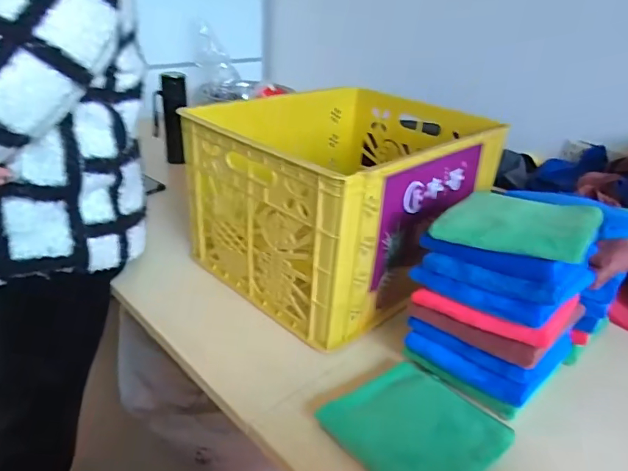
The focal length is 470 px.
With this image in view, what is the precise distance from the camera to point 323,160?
113.2cm

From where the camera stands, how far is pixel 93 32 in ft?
2.162

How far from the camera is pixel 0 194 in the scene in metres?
0.705

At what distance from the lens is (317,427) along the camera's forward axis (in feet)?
1.912

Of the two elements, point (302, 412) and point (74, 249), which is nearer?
point (302, 412)

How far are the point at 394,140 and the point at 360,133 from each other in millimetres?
104

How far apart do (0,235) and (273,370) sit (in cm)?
46.1

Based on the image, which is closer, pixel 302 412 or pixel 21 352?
pixel 302 412

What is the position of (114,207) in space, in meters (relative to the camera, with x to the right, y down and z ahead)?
(-0.345, -0.048, 0.821)

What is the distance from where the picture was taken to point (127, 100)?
0.818 m

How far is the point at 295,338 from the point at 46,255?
1.345ft

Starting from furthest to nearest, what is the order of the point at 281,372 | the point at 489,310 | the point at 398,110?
the point at 398,110 > the point at 281,372 > the point at 489,310

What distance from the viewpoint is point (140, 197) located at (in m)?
0.891

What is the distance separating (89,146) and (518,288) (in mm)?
649

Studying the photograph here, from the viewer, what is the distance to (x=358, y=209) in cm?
63.4

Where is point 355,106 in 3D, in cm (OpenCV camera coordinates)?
(10.1, -31.1, 114.5)

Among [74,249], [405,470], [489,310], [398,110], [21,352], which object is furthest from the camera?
[398,110]

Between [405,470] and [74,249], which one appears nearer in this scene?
[405,470]

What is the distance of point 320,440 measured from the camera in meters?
0.568

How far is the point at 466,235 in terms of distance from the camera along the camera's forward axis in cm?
56.8

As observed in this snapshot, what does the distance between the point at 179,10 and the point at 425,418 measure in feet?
5.771

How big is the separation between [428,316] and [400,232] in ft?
0.461

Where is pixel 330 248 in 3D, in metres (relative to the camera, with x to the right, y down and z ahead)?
(0.023, 0.017, 0.639)
